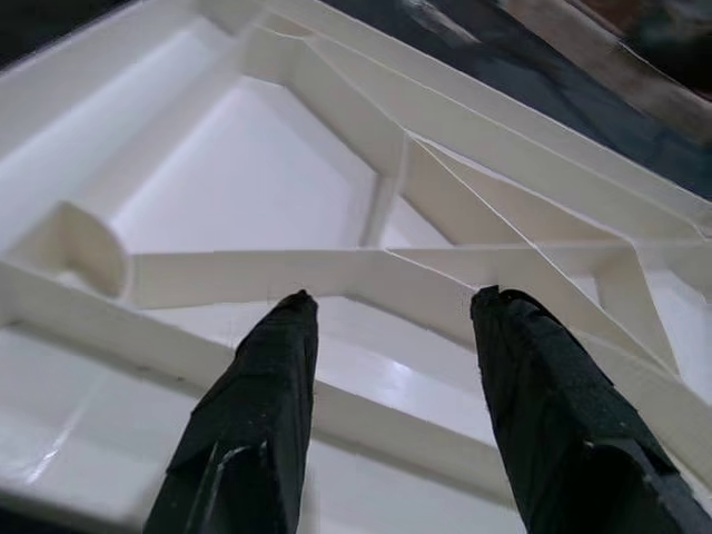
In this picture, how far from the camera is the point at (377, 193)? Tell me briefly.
21.8 centimetres or so.
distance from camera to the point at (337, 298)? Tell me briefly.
About 17.2 centimetres from the camera.
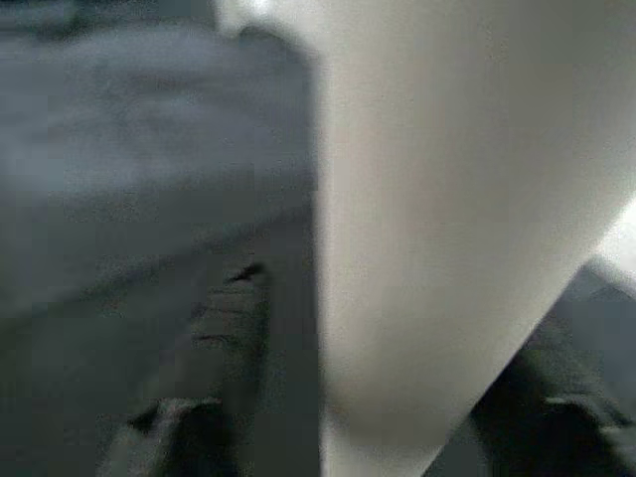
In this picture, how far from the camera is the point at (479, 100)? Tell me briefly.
4.0 centimetres or so.
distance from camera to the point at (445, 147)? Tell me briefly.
About 4.4 centimetres from the camera.
